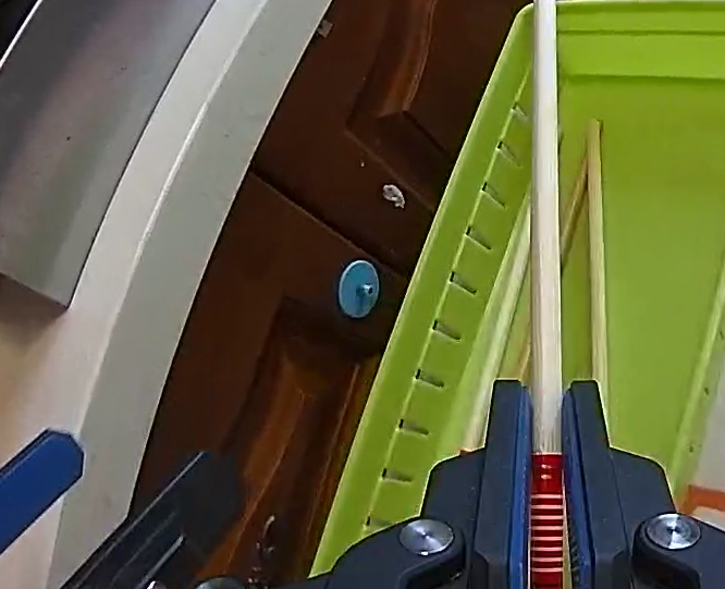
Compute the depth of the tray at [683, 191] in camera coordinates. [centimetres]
24.5 cm
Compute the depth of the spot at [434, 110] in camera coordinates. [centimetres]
47.0 cm
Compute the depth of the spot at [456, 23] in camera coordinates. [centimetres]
47.3 cm
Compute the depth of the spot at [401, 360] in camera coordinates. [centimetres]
25.3 cm
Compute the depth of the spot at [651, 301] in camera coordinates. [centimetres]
23.9 cm
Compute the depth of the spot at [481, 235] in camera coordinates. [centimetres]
27.4 cm
